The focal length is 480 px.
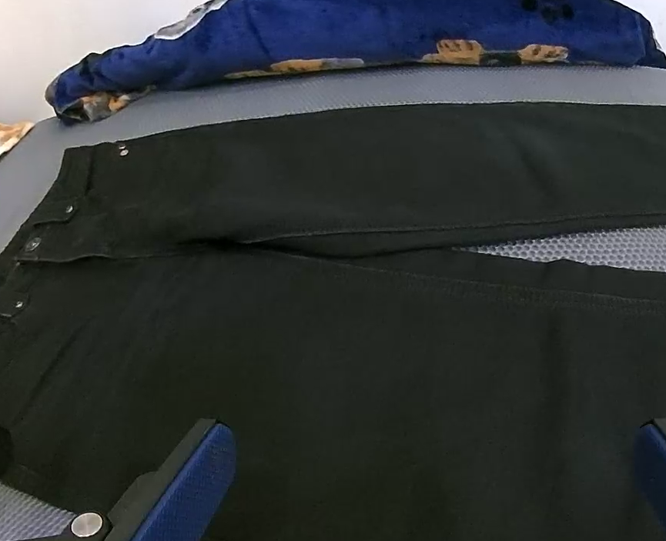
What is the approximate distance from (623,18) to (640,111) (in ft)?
0.481

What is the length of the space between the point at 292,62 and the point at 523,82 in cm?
26.8

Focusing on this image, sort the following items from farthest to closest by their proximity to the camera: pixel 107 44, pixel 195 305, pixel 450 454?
pixel 107 44, pixel 195 305, pixel 450 454

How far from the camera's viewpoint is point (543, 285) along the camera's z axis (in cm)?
27.3

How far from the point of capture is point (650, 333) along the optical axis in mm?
234

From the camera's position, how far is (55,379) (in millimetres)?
293

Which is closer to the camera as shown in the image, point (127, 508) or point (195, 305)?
point (127, 508)

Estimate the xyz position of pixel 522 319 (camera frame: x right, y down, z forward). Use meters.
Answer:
(0.110, 0.029, 0.260)

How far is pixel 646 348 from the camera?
228mm

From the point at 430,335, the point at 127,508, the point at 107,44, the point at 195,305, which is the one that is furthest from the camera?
the point at 107,44

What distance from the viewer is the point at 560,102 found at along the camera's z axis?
42.2cm

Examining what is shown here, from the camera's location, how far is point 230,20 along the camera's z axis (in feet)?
1.664

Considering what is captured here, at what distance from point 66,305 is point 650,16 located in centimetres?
75.1

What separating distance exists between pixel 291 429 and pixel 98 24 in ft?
2.344

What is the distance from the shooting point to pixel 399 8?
1.541 ft

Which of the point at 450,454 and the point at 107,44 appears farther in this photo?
the point at 107,44

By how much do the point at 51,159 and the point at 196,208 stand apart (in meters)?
0.356

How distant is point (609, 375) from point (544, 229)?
0.404 feet

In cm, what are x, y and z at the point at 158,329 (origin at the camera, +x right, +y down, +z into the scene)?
(-11.9, 3.8, 30.5)

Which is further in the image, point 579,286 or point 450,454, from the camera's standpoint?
point 579,286

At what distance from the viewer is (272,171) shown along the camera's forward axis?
40.4 cm

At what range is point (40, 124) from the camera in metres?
0.674

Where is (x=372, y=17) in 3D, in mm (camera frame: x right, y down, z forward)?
(32, -284, 478)
